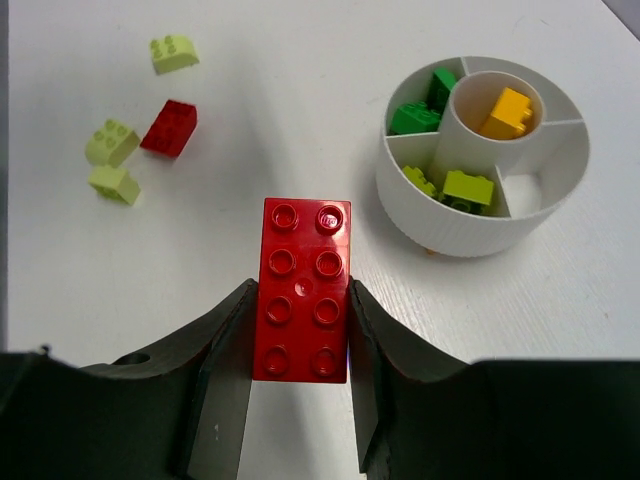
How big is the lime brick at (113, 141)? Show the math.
Real size ≈ 5.2 cm
Endpoints: (93, 164), (127, 127)
Size in pixels = sqrt((127 - 93)^2 + (164 - 127)^2) = 50 px
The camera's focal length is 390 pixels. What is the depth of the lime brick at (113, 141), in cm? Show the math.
Depth = focal length * real size / size in pixels = 390 * 5.2 / 50 = 40.6 cm
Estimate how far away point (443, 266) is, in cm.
34.2
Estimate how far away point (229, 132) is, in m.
0.408
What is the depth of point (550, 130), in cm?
29.0
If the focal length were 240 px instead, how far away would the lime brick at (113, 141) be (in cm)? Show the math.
Depth = focal length * real size / size in pixels = 240 * 5.2 / 50 = 25.0 cm
